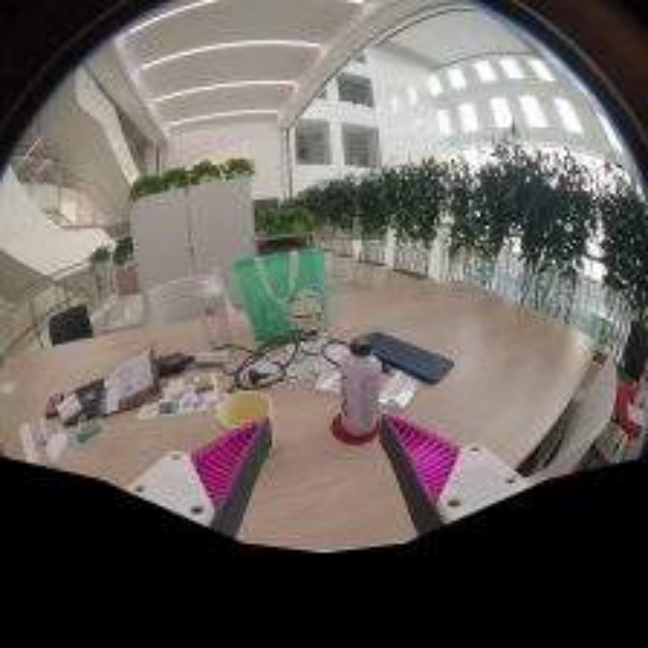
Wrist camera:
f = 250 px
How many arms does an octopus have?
An octopus has eight arms.

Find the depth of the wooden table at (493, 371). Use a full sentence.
The scene depth at the wooden table at (493, 371) is 0.539 metres.

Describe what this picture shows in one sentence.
A gripper with two magenta and dark fingers reaches over a wooden table scattered with bottles, a cup, a bag, cables and a keyboard, in a bright indoor space lined with tall green plants.

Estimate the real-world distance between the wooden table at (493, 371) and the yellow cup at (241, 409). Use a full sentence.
As the crow flies, the wooden table at (493, 371) to the yellow cup at (241, 409) is 0.595 metres.

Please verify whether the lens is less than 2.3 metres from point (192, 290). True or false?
True

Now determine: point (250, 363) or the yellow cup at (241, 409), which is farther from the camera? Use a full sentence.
Given point (250, 363) and the yellow cup at (241, 409), the farther one from the lens is point (250, 363).

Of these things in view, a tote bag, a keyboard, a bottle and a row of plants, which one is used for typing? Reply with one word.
Keyboard

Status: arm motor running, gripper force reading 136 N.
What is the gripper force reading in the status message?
The gripper force reading is 136 N.

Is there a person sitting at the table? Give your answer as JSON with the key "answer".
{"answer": "no"}

